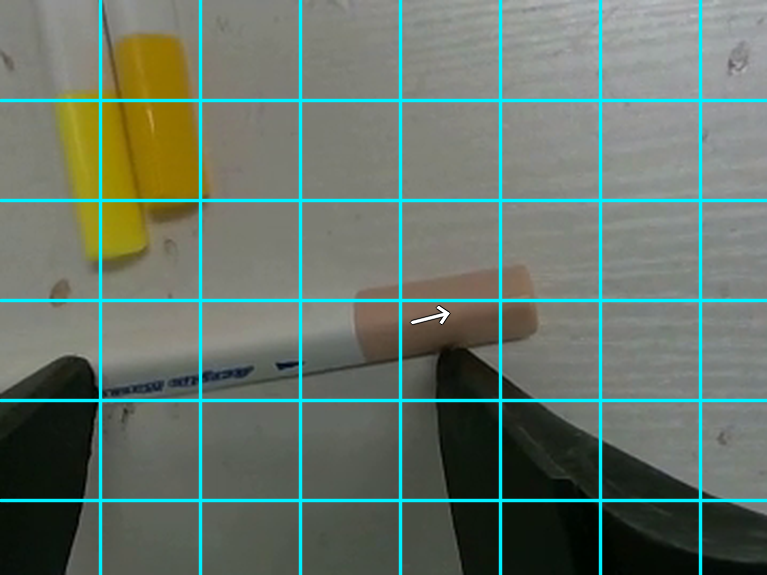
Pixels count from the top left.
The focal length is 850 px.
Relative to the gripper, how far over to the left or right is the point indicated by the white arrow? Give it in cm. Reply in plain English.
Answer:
Best guess: 3.1 cm to the right.
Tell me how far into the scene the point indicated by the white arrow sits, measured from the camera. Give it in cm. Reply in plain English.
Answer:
About 14.5 cm.
